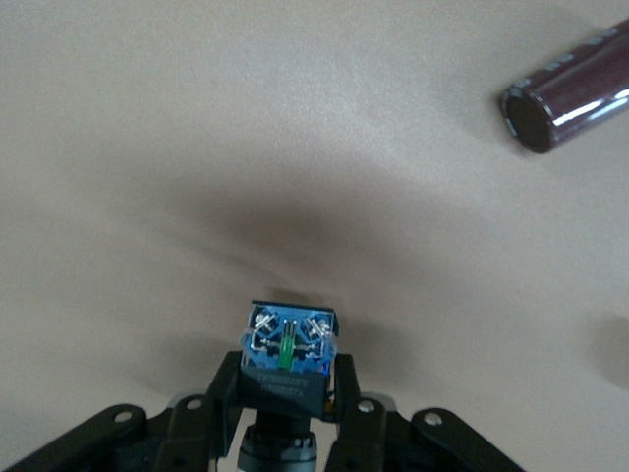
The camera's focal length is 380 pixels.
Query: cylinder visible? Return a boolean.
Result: true
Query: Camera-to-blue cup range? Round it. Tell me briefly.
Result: I can't spot any blue cup.
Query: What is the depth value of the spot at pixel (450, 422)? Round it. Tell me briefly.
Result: Approximately 11 cm.
